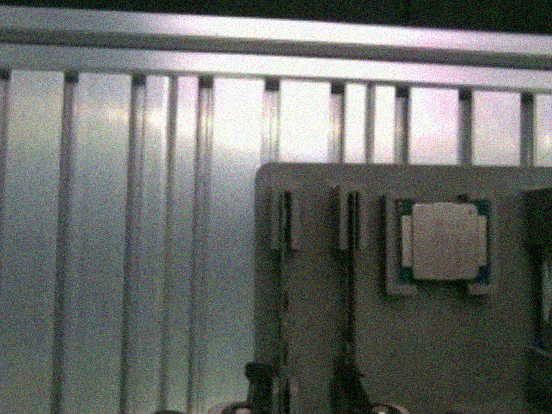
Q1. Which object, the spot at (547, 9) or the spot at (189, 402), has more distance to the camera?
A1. the spot at (547, 9)

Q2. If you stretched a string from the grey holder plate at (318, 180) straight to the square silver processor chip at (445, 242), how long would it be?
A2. around 79 millimetres

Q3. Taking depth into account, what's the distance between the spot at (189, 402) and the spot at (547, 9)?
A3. around 1419 millimetres

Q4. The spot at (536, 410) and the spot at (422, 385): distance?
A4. around 71 millimetres

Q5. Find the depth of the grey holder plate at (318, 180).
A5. around 242 millimetres

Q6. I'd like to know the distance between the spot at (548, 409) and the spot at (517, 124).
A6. around 168 millimetres

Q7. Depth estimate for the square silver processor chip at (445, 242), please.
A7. around 227 millimetres

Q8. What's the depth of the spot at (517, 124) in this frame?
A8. around 255 millimetres

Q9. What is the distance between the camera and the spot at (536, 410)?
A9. around 235 millimetres

